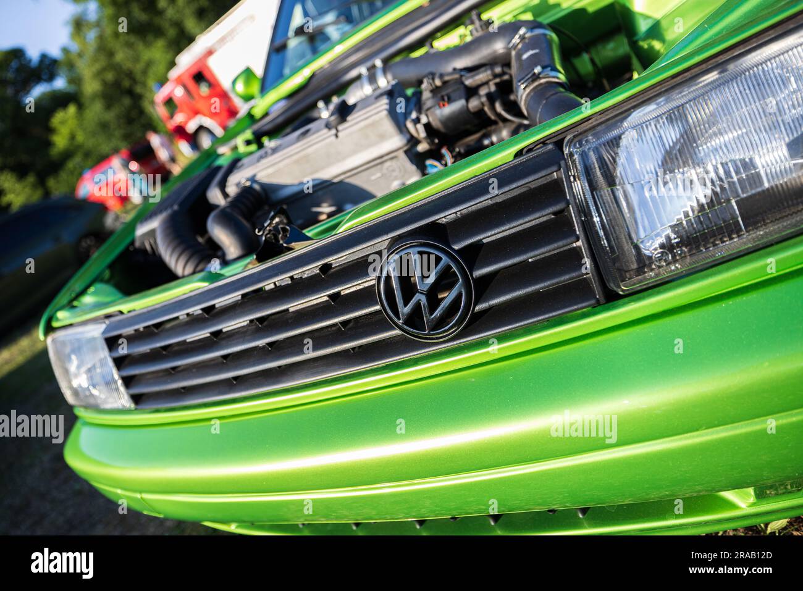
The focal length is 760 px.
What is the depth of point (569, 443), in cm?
85.9
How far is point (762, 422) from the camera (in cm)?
79.6
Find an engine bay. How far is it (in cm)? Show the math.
Position in the image: (369, 144)
Endpoints: (139, 252), (581, 43)
Apparent span = sqrt((581 - 139)^2 + (252 - 43)^2) = 489 px
Physical span ≈ 82.7 cm
Depth = focal length * physical span / apparent span = 760 * 82.7 / 489 = 128.5 cm
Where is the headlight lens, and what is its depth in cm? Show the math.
Position in the image: (87, 368)
Endpoints: (61, 330), (113, 408)
Apparent span = sqrt((113 - 61)^2 + (408 - 330)^2) = 94 px
Physical span ≈ 15.7 cm
Depth = focal length * physical span / apparent span = 760 * 15.7 / 94 = 126.9 cm
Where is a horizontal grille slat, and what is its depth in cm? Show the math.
Position in the image: (345, 304)
Endpoints: (120, 372), (574, 223)
Apparent span = sqrt((574 - 120)^2 + (372 - 223)^2) = 478 px
Physical span ≈ 62.2 cm
Depth = focal length * physical span / apparent span = 760 * 62.2 / 478 = 98.9 cm
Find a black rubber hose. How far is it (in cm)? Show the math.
Position in the image: (494, 50)
Endpoints: (353, 85), (561, 69)
Apparent span = sqrt((561 - 353)^2 + (85 - 69)^2) = 209 px
Physical span ≈ 33.2 cm
Depth = focal length * physical span / apparent span = 760 * 33.2 / 209 = 120.7 cm
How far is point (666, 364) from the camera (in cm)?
81.5
